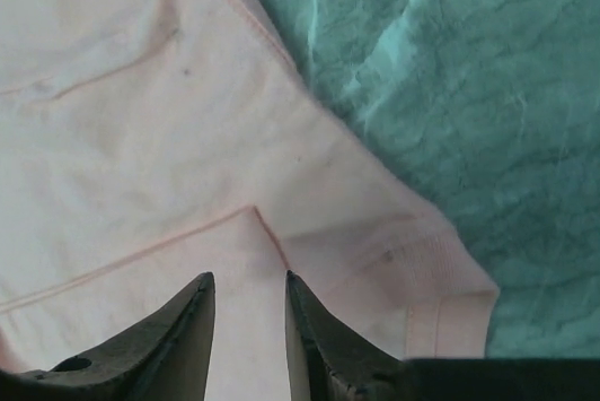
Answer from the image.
**Question:** Quick sanity check: is the pink cloth seen at (128,147) closer than 5 centimetres to the end effector tips? Answer yes or no.
**Answer:** No.

